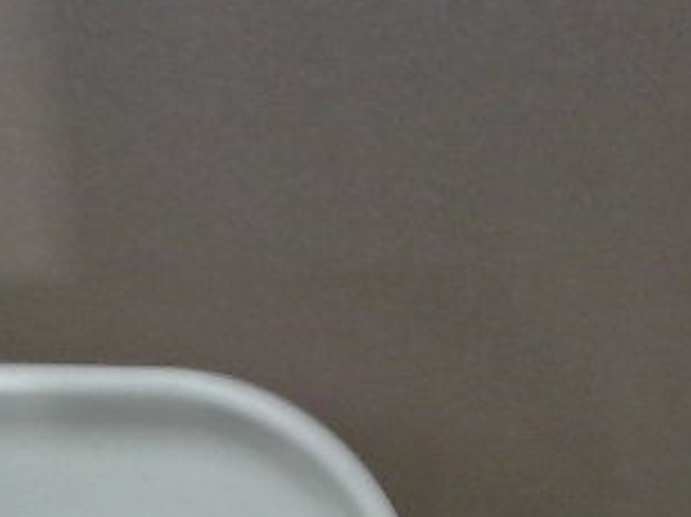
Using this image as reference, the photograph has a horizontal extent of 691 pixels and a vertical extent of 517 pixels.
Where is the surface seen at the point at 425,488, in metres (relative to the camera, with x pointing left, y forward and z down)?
(-0.012, 0.149, 0.033)

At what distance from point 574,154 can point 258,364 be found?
52 mm

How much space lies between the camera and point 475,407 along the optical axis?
0.15 meters

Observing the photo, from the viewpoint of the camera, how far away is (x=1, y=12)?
0.15 m

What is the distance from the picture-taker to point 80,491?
149mm

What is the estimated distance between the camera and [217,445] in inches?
5.86

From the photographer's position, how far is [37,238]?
0.487 feet

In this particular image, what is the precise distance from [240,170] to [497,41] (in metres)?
0.04

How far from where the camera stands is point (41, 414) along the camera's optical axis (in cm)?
14.9

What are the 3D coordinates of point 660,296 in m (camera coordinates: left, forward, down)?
(-0.043, 0.145, 0.005)

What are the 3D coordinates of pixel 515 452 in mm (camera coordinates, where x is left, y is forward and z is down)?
(-24, 148, 28)

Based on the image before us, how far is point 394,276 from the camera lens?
14.6 centimetres

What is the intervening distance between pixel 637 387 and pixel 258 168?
0.06m

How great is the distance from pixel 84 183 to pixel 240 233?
0.076 feet

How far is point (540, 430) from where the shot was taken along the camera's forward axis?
0.15 meters

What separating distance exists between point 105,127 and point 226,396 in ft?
0.14

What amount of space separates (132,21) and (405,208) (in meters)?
0.04

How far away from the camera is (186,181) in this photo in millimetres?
147
